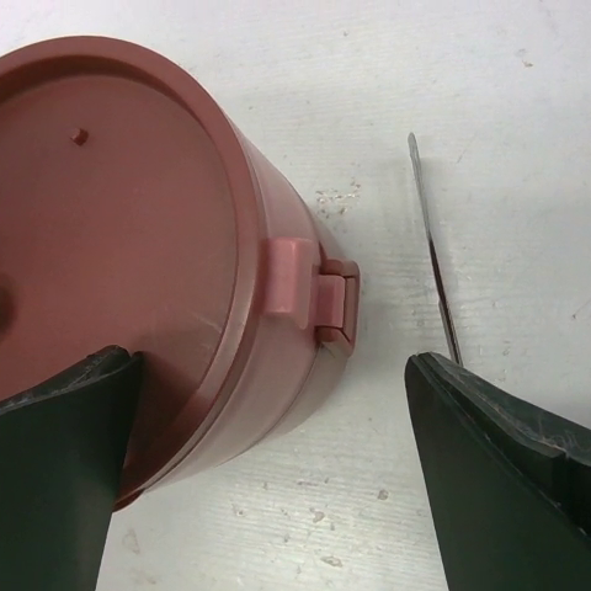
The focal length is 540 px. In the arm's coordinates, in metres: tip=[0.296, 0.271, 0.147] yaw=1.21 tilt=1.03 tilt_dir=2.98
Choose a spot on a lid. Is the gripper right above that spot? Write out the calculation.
Lid: pixel (70, 166)
Where the gripper would land: (272, 360)
Offset right in the picture ≈ -0.062 m
Offset up in the picture ≈ 0.059 m
Picture right, in the arm's axes = (cos(yaw), sin(yaw)) = (cos(1.21), sin(1.21)) = (0.353, 0.936)
Picture up, in the arm's axes = (-sin(yaw), cos(yaw)) = (-0.936, 0.353)
Move = offset right × picture right + offset up × picture up = -0.062 × (0.353, 0.936) + 0.059 × (-0.936, 0.353) = (-0.077, -0.037) m
Target = tip + move = (0.296, 0.271) + (-0.077, -0.037) = (0.219, 0.234) m
Distance to move = √((-0.077)² + (-0.037)²) = 0.085 m
Lined up (within 0.02 m)? 0.085 ≥ 0.02, so no
